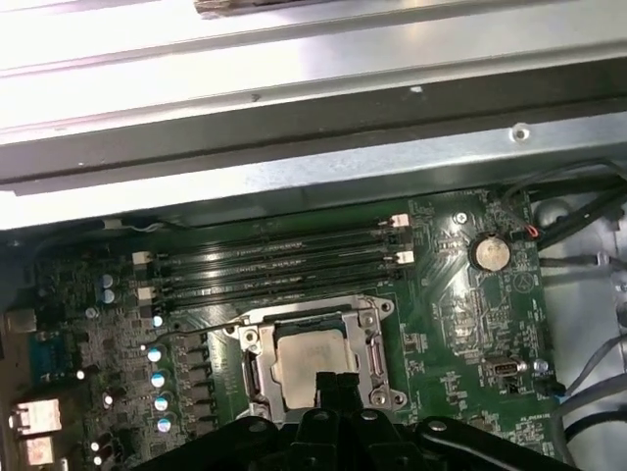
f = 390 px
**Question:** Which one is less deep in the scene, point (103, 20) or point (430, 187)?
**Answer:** Point (430, 187)

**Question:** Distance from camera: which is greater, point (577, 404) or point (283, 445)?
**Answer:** Point (577, 404)

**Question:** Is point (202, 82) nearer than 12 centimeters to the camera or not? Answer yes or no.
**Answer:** No

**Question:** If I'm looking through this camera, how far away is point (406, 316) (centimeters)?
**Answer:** 23.3 centimeters

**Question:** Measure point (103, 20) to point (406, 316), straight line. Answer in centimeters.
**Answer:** 28.0 centimeters

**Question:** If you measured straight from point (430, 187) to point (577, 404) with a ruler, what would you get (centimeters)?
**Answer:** 13.7 centimeters

